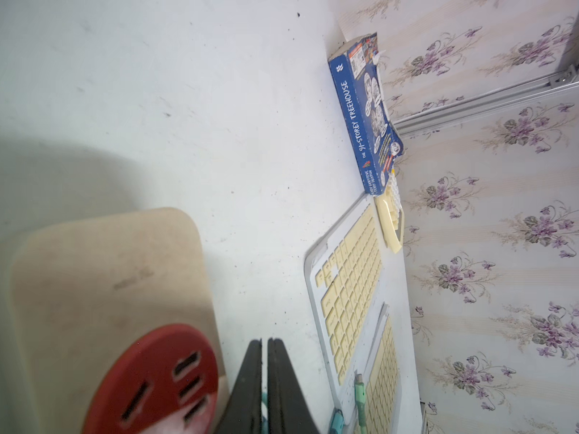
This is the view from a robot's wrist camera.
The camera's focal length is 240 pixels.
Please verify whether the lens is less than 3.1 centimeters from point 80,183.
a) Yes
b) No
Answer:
b
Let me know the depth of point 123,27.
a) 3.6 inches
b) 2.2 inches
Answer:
a
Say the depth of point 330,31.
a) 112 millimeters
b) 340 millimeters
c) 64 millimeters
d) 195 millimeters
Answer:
b
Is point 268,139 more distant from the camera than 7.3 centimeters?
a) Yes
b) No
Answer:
a
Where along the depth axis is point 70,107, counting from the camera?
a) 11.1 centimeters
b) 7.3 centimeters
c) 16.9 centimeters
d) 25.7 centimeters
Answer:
b
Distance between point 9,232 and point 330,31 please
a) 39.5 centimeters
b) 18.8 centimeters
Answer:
a
